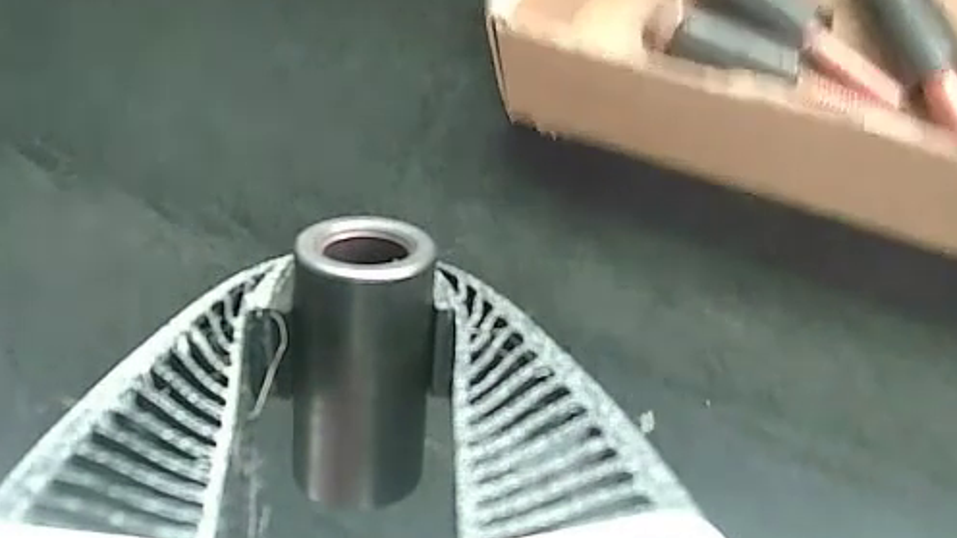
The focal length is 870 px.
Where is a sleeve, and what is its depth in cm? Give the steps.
Location: (363, 396)
Opposite edges: (288, 359), (432, 366)
Span in the image = sqrt((432 - 288)^2 + (366 - 359)^2) = 144 px
Physical span ≈ 2.1 cm
Depth = focal length * physical span / span in the image = 870 * 2.1 / 144 = 12.7 cm
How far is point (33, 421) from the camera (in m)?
0.24
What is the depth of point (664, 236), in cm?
23.7
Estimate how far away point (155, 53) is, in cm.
32.8
